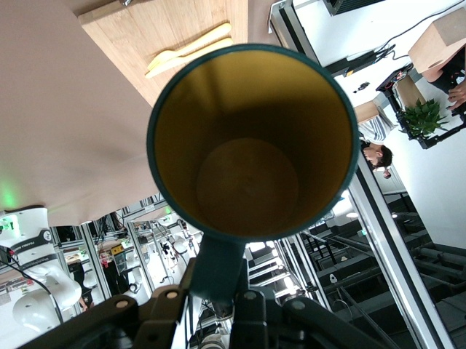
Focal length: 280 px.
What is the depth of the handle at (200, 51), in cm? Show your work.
Actual size ≈ 17.1 cm
Opposite edges: (146, 74), (231, 39)
Apparent size = √((231 − 146)² + (74 − 39)²) = 92 px
Depth = focal length × actual size ÷ apparent size = 280 × 17.1 ÷ 92 = 52.0 cm
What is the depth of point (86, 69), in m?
0.468
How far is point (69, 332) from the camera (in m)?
0.094
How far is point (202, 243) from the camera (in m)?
0.131
